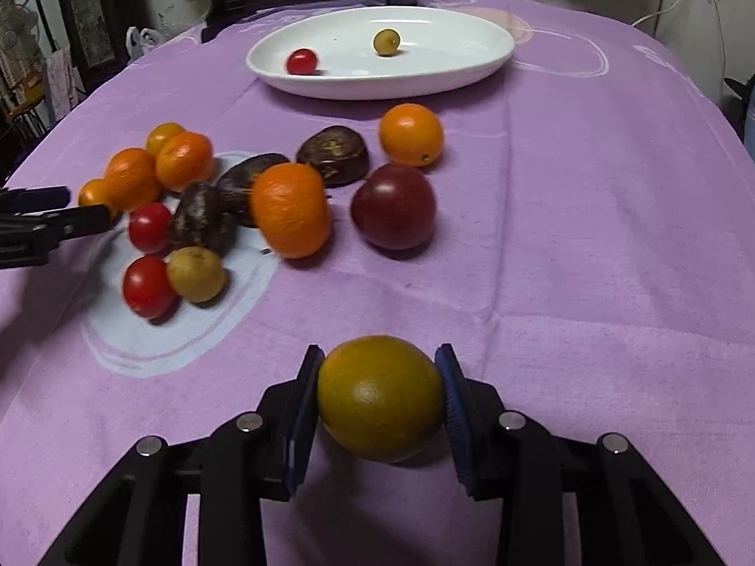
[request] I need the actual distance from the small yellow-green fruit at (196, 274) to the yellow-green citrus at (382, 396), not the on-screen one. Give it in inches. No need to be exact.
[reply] 4
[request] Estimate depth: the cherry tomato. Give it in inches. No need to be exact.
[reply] 11
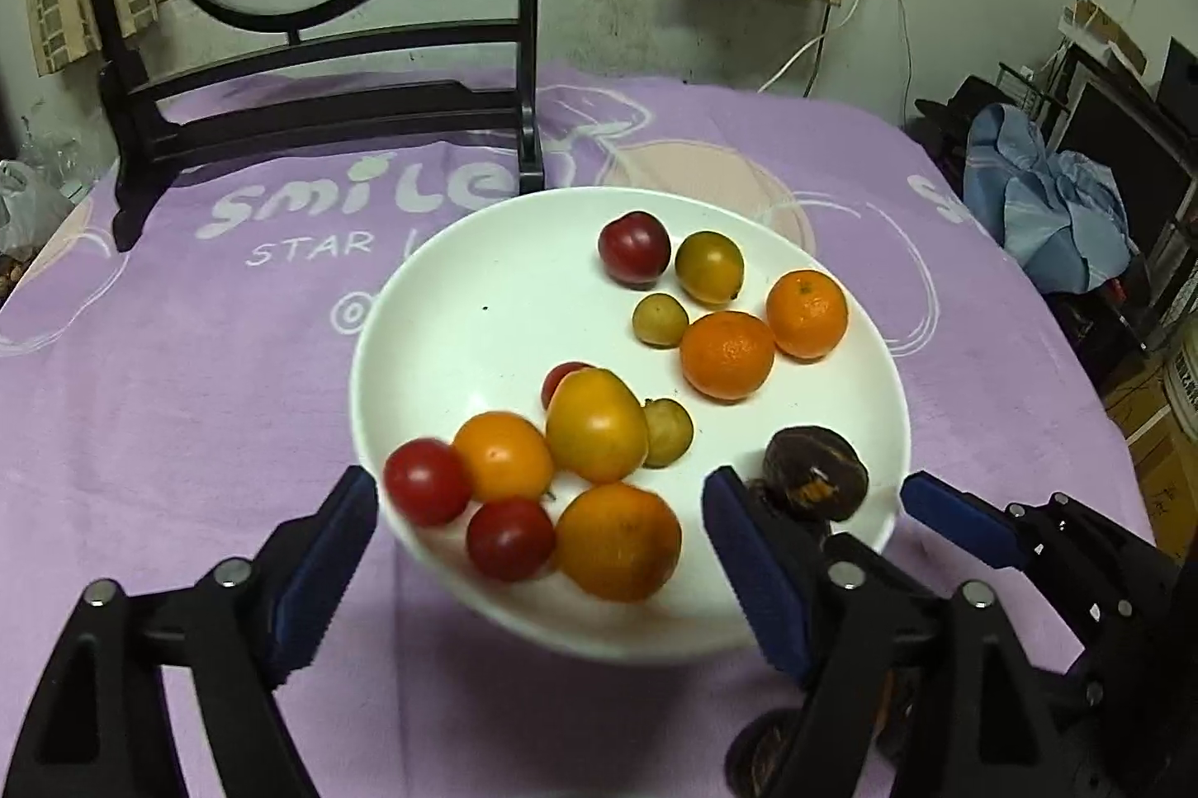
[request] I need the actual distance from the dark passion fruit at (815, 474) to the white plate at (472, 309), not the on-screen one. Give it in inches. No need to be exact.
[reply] 7
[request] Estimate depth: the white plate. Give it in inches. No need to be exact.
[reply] 10
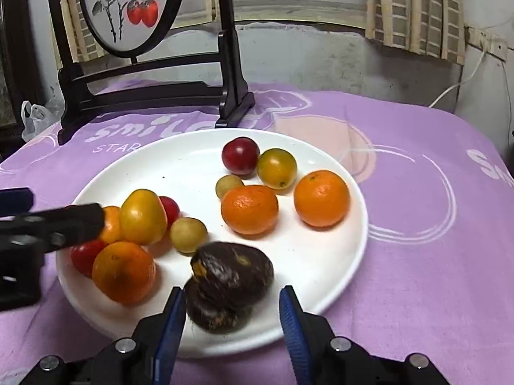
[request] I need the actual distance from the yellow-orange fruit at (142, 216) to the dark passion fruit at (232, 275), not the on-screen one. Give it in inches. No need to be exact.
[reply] 3
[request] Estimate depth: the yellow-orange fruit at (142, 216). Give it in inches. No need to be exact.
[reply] 7
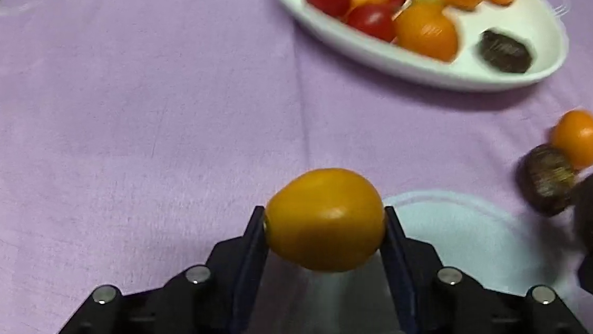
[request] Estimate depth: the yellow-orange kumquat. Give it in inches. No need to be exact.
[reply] 4
